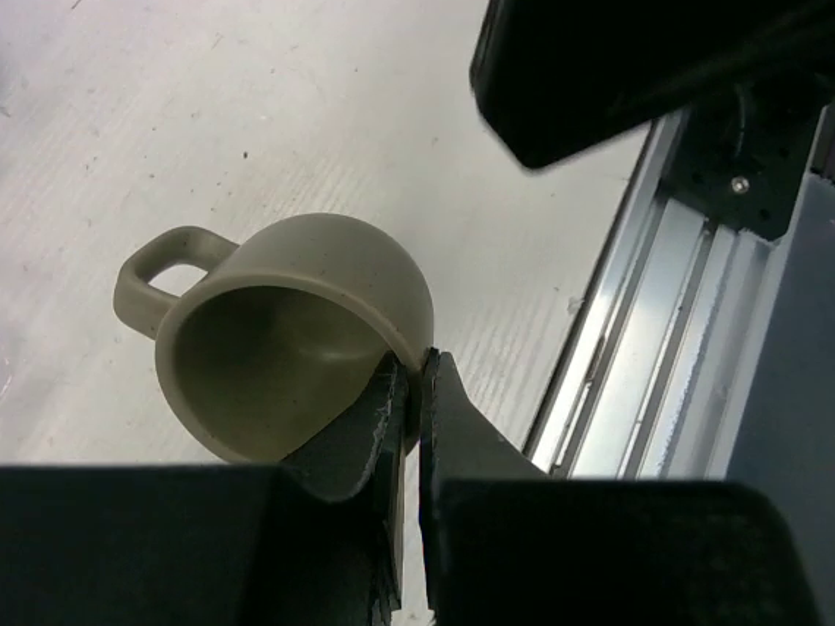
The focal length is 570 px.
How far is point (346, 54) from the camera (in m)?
0.284
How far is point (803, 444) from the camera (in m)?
0.277
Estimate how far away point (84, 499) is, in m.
0.035
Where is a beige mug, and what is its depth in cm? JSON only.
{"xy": [274, 342], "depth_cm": 17.2}
